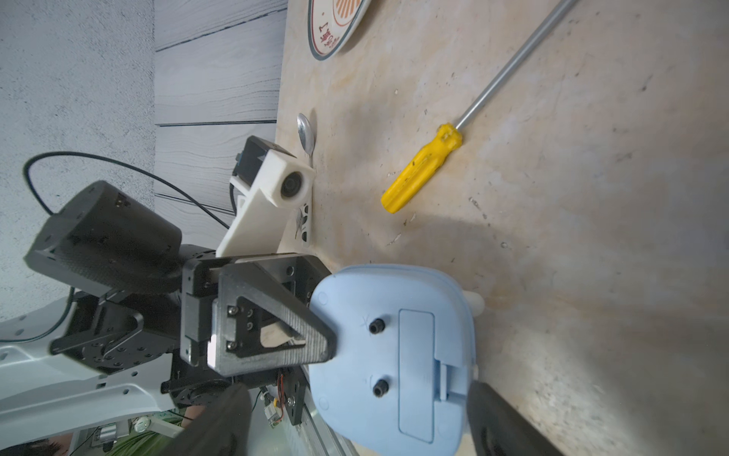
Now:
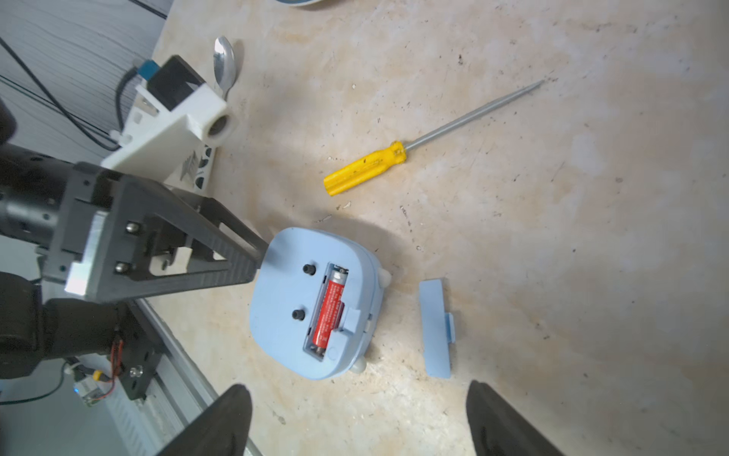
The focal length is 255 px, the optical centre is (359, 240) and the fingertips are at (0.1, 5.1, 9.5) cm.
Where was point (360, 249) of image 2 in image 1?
[431, 276]
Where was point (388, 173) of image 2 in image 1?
[446, 164]
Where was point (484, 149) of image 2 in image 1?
[571, 72]
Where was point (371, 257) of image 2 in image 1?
[448, 281]
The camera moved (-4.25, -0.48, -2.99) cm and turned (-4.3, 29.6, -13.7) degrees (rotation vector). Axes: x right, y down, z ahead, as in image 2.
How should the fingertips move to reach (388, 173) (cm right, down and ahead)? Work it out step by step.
Same point in image 1: (446, 164)
Lens distortion: small
Without the rotation = (446, 164) rotated by (4.3, -29.6, 13.7) degrees = (330, 154)
Parallax in x = 330 − 388 = -58 px
Pixels from centre = 330 − 359 = -29 px
Depth = (focal length × move right − pixels from centre × move ahead) / parallax = (255 × (-4.25) − (-29) × (-2.99)) / (-58) = (-1083.75 − 86.71) / (-58) = -1170.46 / (-58) = 20.2 cm
Right of the camera ≈ 2.3 cm
Down from the camera ≈ -5.0 cm
From the fingertips = (right, down, depth) − fingertips = (2.3, -5.0, 20.2) − (0.1, 5.1, 9.5) = (2.2, -10.1, 10.7) cm
Would closing now pinch that exact spot? no
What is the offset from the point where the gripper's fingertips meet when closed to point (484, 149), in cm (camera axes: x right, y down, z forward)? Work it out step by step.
Same point in image 1: (571, 72)
Lens distortion: small
Without the rotation = (571, 72) rotated by (4.3, -29.6, 13.7) degrees = (435, 120)
Parallax in x = 435 − 484 = -49 px
Pixels from centre = 435 − 359 = 76 px
Depth = (focal length × move right − pixels from centre × move ahead) / parallax = (255 × (-4.25) − 76 × (-2.99)) / (-49) = (-1083.75 − (-227.24)) / (-49) = -856.51 / (-49) = 17.5 cm
Right of the camera ≈ 8.5 cm
Down from the camera ≈ -5.8 cm
From the fingertips = (right, down, depth) − fingertips = (8.5, -5.8, 17.5) − (0.1, 5.1, 9.5) = (8.4, -10.9, 8.0) cm
Would closing now pinch that exact spot? no
